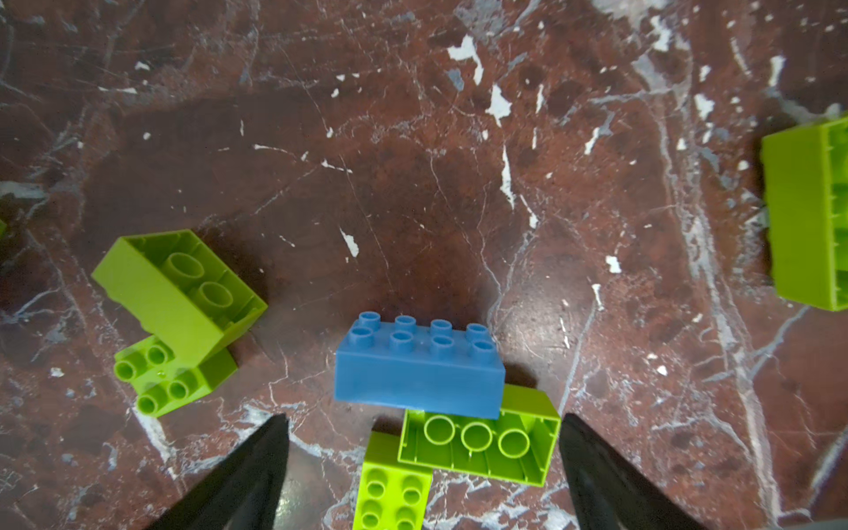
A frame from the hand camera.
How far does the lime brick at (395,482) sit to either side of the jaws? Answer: left 11 mm
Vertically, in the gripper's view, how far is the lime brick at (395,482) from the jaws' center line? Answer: down 54 mm
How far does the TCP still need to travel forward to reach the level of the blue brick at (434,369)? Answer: 22 mm
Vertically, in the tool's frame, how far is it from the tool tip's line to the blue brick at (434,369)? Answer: up 5 mm
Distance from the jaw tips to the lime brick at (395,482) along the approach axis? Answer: 17 mm
